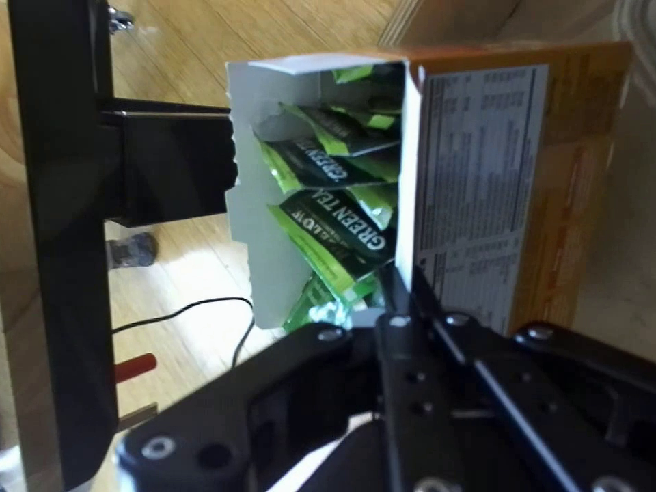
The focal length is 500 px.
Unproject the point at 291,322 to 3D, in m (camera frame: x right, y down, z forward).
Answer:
(-0.018, 0.038, 0.246)

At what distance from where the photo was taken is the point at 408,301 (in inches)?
5.71

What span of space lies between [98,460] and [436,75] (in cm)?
47.2

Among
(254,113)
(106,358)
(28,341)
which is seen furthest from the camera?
(106,358)

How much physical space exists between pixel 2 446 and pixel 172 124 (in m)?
0.32

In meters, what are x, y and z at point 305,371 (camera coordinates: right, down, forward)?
(-0.005, 0.027, 0.108)

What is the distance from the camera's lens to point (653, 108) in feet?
0.81

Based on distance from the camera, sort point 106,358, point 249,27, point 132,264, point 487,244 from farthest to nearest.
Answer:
1. point 132,264
2. point 249,27
3. point 106,358
4. point 487,244

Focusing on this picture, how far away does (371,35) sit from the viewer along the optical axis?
0.96 metres

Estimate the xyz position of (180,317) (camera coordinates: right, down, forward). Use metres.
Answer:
(-0.485, 0.235, 1.628)

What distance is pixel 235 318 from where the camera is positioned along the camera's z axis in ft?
4.67

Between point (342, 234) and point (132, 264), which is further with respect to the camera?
point (132, 264)

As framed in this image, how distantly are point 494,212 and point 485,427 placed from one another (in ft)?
0.33

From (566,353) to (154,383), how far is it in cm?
189.6

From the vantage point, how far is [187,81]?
1366 millimetres

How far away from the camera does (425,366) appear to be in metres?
0.10

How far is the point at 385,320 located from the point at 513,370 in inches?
1.39

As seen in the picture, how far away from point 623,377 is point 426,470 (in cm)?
5.8

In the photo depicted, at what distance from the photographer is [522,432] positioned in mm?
86

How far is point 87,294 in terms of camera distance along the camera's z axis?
418mm

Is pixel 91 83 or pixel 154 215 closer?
pixel 91 83

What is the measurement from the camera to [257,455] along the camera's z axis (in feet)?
0.32

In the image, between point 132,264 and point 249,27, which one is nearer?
point 249,27
